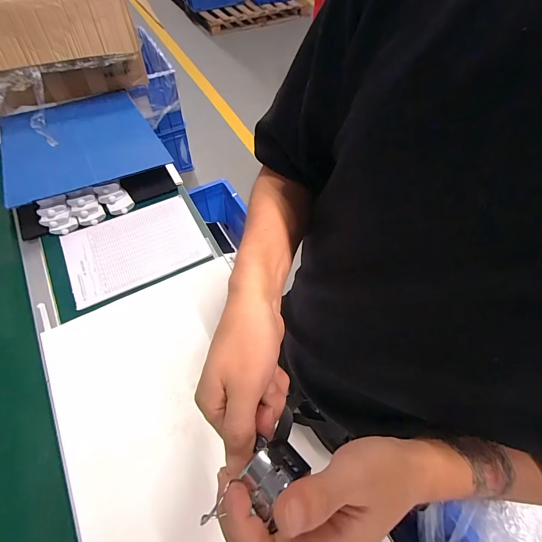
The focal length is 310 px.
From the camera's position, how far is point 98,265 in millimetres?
661

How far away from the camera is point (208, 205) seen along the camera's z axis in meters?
1.135

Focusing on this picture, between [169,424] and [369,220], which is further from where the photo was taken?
[169,424]

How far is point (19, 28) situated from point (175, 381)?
0.950 meters

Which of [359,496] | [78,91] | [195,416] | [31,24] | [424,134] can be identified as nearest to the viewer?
[359,496]

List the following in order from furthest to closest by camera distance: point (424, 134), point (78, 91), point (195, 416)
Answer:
point (78, 91), point (195, 416), point (424, 134)

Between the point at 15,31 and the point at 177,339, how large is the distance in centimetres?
87.9

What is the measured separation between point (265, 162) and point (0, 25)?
913mm

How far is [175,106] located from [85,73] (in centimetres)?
65.6

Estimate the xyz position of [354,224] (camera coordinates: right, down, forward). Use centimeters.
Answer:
(8.4, -4.7, 31.2)

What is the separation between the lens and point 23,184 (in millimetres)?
656

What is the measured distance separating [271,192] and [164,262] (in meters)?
0.417

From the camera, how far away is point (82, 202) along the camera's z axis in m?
0.709

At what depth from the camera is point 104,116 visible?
878 millimetres

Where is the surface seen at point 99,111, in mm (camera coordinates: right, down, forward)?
(-498, -462, 893)

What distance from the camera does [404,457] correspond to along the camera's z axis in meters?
0.196

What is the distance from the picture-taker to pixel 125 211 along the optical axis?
734 millimetres

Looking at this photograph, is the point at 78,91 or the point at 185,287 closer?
the point at 185,287

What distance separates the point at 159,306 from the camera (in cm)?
62.6

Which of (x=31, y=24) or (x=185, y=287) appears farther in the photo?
(x=31, y=24)

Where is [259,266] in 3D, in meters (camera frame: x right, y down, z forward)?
(-0.010, -0.004, 0.258)

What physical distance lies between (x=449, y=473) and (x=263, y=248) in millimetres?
216

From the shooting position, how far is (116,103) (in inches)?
37.01
